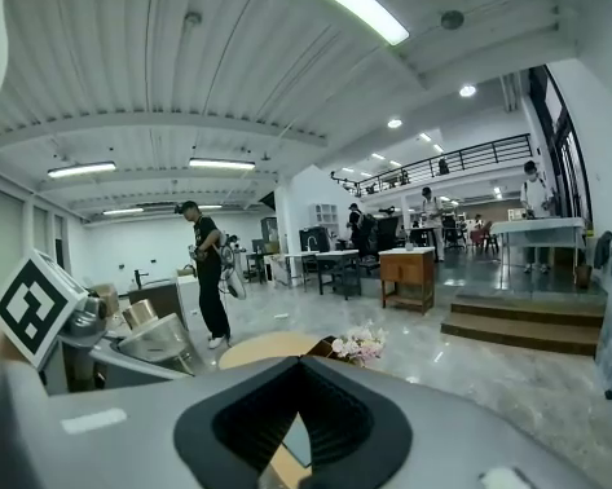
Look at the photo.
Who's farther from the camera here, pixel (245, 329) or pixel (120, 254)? pixel (120, 254)
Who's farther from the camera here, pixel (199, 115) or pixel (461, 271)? pixel (461, 271)
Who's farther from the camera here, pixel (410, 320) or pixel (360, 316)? pixel (360, 316)
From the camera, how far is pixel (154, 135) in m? 2.25m
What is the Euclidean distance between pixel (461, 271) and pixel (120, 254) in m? 7.30m
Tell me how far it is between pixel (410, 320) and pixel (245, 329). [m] 1.95m
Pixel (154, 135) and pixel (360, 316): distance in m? 3.81m
